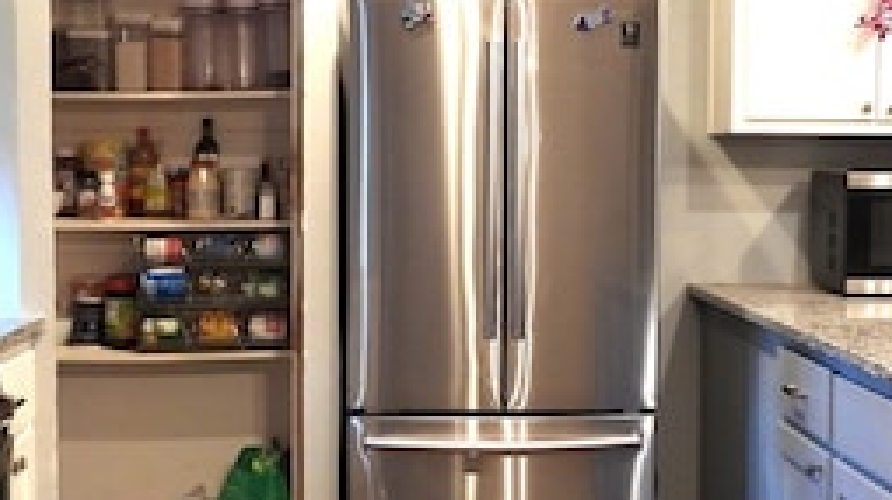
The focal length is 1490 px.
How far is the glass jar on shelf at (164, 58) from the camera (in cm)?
402.7
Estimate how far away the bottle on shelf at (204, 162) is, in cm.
398.8
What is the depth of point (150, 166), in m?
4.04
